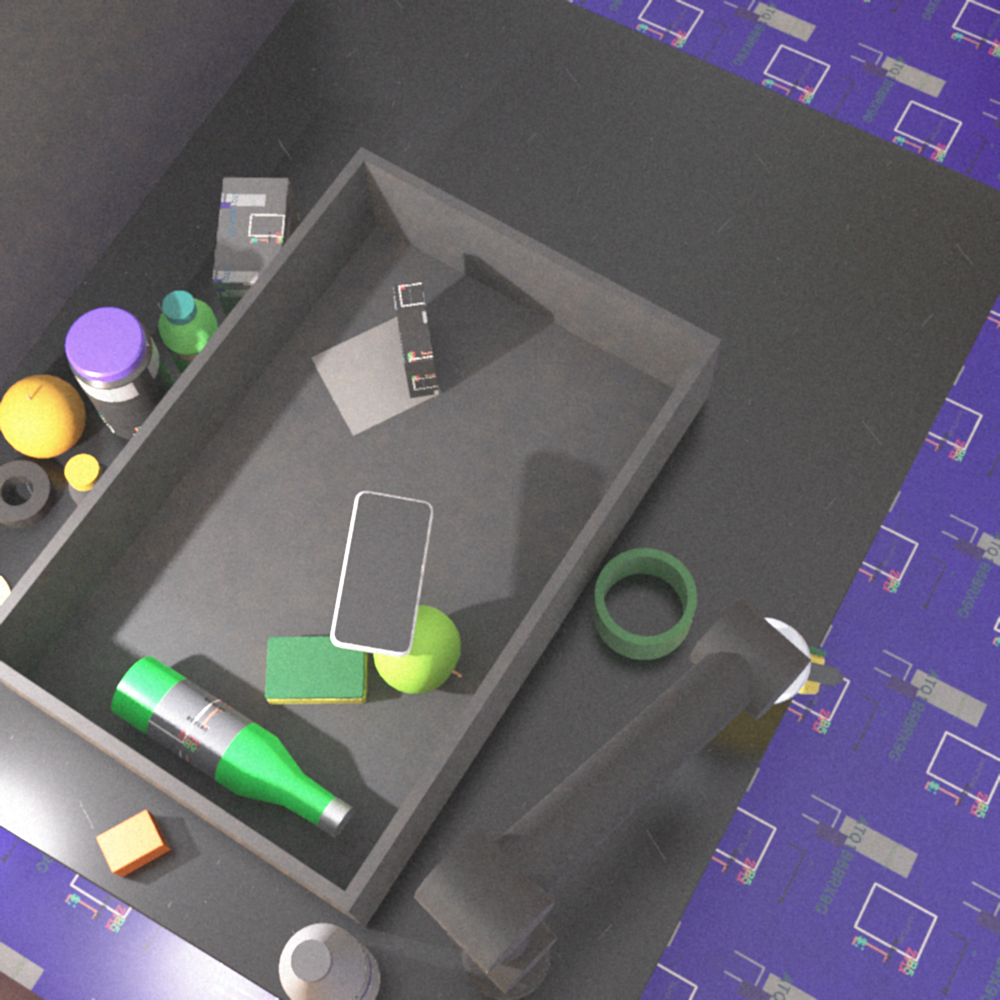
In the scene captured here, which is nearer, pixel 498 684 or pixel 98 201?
pixel 498 684

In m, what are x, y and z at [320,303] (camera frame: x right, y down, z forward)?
(-0.183, -0.200, 1.531)

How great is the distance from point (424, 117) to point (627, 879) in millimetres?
824

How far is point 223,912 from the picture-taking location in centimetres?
131.2

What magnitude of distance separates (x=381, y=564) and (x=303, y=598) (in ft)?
0.407

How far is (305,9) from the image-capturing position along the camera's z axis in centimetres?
167.2

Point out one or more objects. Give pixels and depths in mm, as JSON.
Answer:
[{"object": "bottle", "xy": [185, 327], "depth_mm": 1412}, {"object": "box", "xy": [415, 340], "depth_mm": 1422}]

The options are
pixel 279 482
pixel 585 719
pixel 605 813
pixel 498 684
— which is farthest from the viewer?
pixel 279 482

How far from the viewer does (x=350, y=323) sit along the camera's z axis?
1521 millimetres

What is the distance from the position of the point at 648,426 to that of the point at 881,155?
0.404 m

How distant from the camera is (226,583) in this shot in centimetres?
142.2

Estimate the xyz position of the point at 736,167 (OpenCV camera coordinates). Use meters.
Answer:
(0.249, -0.350, 1.582)

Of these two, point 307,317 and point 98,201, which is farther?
point 98,201

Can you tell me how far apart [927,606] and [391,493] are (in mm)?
1064

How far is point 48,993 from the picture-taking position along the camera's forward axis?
2.036 m

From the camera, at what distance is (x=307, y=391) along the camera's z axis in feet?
4.902

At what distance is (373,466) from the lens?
1.462 metres

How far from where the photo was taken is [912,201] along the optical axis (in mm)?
1561
